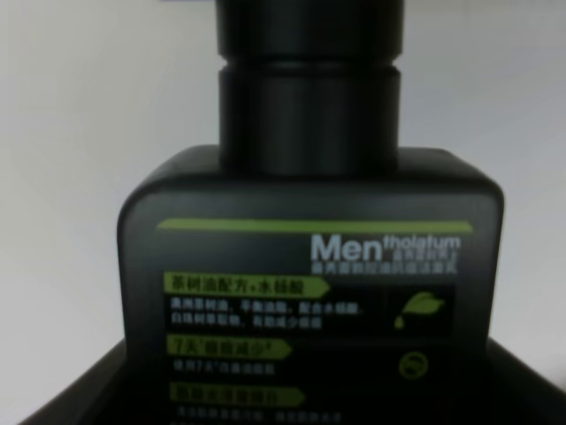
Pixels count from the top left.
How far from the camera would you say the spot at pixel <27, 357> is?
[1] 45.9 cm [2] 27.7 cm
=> 2
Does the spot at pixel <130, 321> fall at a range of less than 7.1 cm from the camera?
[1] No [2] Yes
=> 1
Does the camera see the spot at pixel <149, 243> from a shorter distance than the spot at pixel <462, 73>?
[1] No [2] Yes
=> 2
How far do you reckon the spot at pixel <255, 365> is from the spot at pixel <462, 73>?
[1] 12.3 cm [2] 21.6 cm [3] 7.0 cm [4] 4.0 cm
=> 2
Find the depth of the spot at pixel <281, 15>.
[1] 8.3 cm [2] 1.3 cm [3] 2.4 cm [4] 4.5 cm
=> 1
